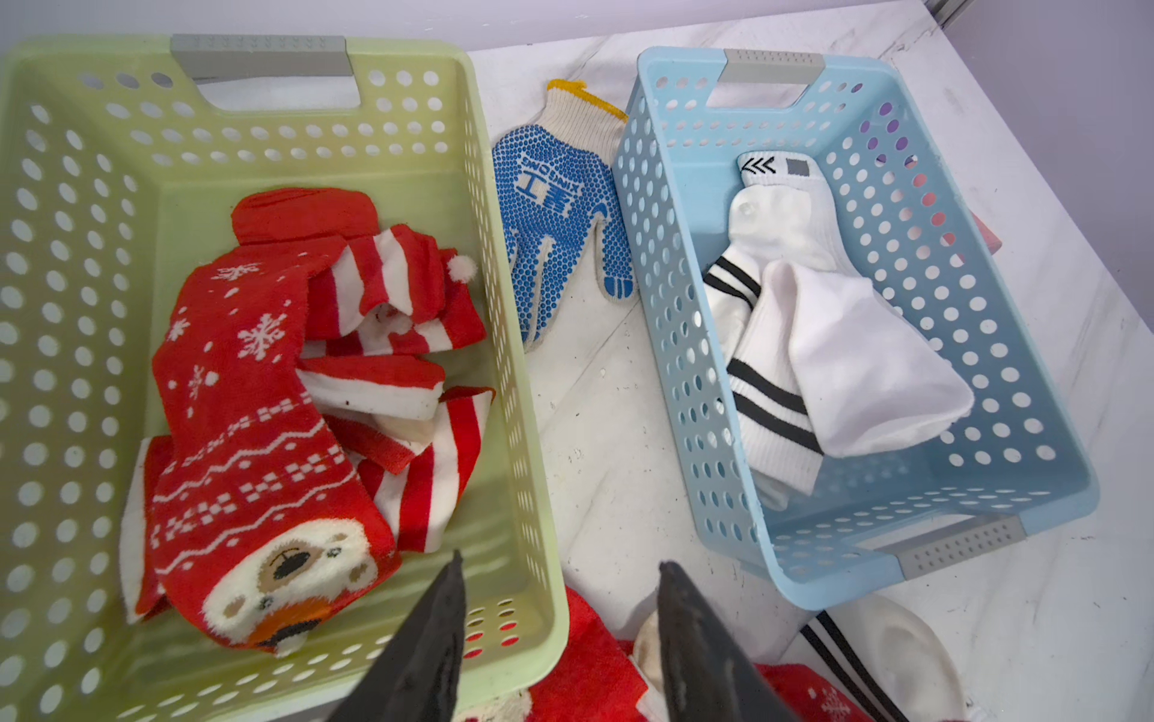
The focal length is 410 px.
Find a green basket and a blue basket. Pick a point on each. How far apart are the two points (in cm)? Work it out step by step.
Green basket: at (130, 166), depth ≈ 23.5 cm
Blue basket: at (1007, 472), depth ≈ 25.5 cm
Difference in the image plane ≈ 55.8 cm
Depth difference = 25.5 - 23.5 = 2.0 cm
Distance = sqrt(difference in the image plane^2 + depth difference^2) = sqrt(55.8^2 + 2.0^2) = 55.8 cm
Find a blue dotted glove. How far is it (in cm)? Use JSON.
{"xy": [555, 156], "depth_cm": 30.9}
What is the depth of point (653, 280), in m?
0.267
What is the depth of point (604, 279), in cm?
29.1
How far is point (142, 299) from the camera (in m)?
0.232
